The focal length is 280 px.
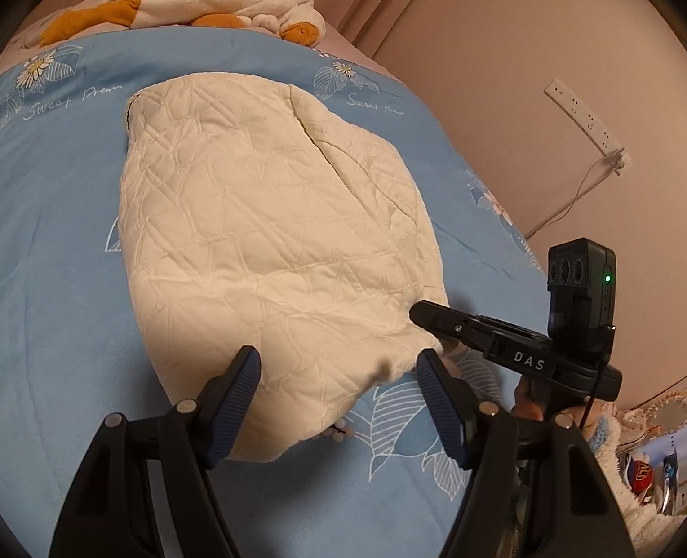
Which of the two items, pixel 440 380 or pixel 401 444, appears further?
pixel 401 444

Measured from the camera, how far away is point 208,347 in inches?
4.14

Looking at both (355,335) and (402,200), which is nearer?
(355,335)

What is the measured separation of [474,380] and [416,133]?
0.52 m

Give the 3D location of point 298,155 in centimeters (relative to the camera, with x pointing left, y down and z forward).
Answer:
(3.0, -8.3, 17.2)

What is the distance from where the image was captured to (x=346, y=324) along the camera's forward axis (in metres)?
0.15

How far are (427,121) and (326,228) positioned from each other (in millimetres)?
620

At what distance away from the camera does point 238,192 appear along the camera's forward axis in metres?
0.13

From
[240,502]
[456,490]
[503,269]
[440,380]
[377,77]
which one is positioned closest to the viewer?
[440,380]

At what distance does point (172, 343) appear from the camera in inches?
3.96

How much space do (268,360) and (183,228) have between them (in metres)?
0.08

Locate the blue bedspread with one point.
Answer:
(37, 239)

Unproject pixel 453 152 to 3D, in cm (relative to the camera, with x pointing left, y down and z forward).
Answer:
(-27.5, -31.9, 60.4)

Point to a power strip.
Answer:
(585, 116)

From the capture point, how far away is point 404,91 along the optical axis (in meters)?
0.58

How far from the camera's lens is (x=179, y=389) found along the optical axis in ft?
0.32

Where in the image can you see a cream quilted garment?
(270,239)

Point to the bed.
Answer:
(185,52)

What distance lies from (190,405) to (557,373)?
0.573 ft

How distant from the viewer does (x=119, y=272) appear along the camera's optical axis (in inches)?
5.50

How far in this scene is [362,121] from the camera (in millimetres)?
450
